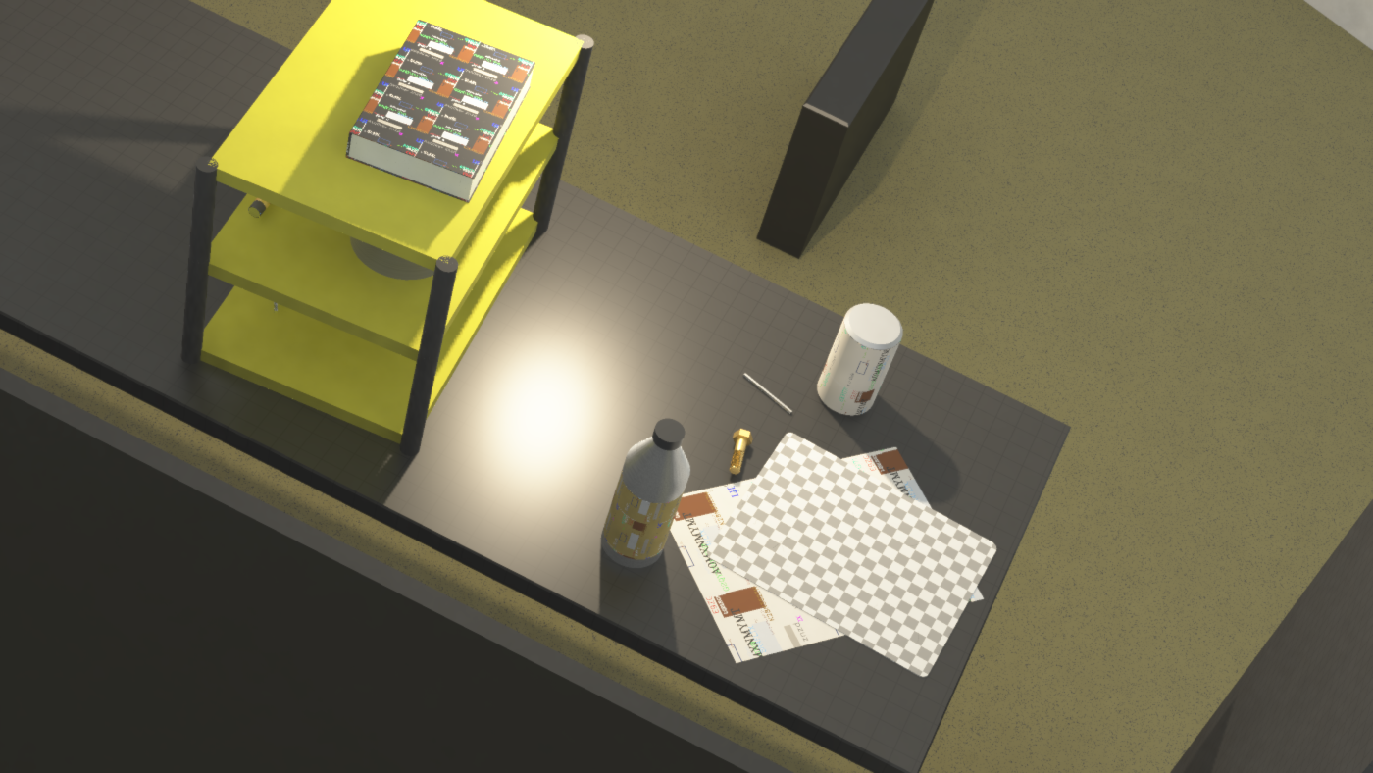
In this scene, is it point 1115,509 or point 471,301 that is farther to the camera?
point 1115,509

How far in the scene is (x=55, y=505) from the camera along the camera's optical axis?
2029 millimetres

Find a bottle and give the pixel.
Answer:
[646,497]

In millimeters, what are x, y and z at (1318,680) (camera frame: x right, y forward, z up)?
(646, 2307, -300)

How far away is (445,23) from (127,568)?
678 millimetres

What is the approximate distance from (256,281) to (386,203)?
17.7cm

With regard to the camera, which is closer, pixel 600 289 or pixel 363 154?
pixel 363 154

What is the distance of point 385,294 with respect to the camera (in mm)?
2282

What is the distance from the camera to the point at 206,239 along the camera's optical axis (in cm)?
222.5

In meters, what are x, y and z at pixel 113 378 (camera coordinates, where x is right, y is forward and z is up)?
(-0.596, 2.347, 0.009)

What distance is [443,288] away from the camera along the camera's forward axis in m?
2.15

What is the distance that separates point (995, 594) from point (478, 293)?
25.70 inches

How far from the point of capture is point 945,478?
8.176 ft

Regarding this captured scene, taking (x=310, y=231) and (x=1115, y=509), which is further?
(x=1115, y=509)

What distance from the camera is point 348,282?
2.28 meters

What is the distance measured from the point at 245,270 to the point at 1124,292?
6.412 ft

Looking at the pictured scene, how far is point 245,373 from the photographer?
7.743 feet

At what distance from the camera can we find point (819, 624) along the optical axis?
2325mm
